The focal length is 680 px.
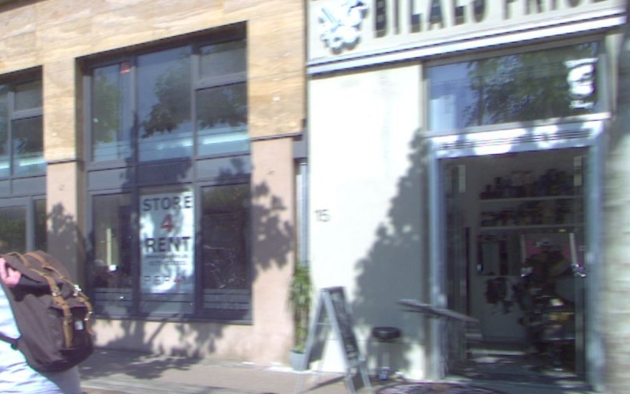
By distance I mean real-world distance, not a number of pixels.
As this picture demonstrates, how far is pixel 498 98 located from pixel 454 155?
495 cm

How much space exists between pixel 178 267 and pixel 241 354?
1669 millimetres

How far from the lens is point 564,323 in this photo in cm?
972

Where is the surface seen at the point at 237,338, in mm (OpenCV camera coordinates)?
(-1118, 1953, 9682)

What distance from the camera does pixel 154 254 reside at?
1047 centimetres

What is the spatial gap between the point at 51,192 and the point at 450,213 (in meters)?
6.34

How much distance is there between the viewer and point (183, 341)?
10.00 metres

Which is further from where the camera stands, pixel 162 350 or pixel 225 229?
pixel 225 229

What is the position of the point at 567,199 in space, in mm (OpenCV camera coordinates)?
(4092, 78, 12392)

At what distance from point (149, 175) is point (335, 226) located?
10.7ft

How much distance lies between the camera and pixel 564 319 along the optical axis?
32.3ft

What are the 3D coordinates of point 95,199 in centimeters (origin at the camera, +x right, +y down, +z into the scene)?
(-363, 2, 1092)

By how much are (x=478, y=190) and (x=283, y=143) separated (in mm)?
5090

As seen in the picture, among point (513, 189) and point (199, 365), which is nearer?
point (199, 365)

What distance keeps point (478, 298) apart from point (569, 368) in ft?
12.6

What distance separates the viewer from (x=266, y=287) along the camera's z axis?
944 cm

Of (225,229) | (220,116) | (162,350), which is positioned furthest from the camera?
(225,229)

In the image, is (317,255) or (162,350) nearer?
(317,255)

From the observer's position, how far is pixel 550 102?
1306cm

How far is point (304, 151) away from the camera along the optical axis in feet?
31.0

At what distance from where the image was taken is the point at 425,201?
8.81 metres

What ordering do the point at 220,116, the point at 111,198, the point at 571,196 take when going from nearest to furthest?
the point at 111,198 → the point at 571,196 → the point at 220,116

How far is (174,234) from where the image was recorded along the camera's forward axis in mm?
10386
